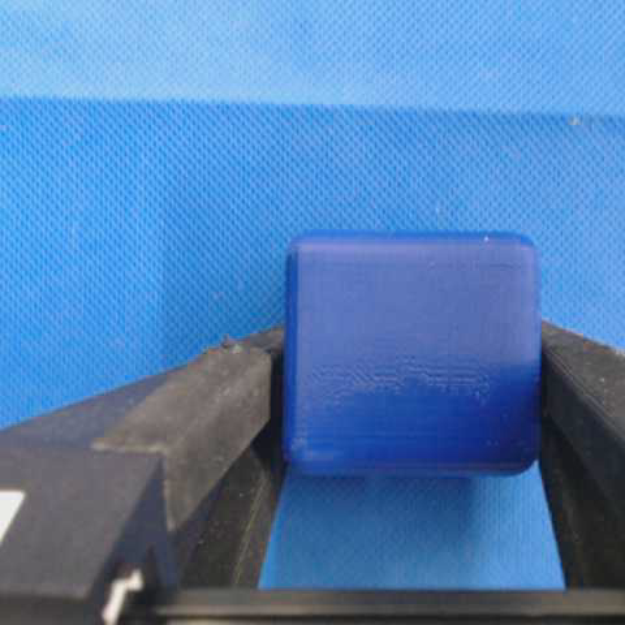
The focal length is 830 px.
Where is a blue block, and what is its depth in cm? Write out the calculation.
Pixel: (412, 358)
Edges: (285, 354), (539, 354)
Span in pixels = 539 - 285 = 254 px
Actual span ≈ 4.1 cm
Distance from the camera = focal length × actual span / span in pixels = 830 × 4.1 / 254 = 13.4 cm
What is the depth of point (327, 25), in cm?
17.6
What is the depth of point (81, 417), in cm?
10.7
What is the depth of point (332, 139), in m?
0.176
